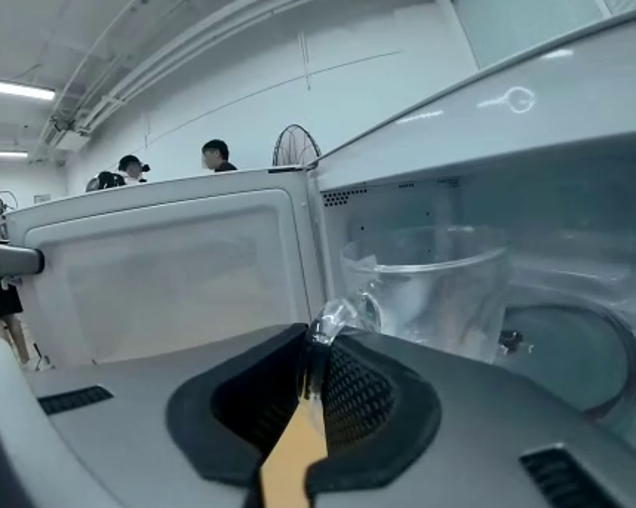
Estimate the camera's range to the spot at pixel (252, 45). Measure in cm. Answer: 165.3 centimeters
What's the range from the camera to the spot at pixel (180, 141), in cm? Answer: 218.2 centimeters
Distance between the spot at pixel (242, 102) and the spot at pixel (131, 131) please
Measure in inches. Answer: 90.1 inches
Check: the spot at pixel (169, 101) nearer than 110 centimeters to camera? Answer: no
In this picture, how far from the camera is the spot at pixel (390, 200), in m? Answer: 0.290 meters
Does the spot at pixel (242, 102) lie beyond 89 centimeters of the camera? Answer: yes
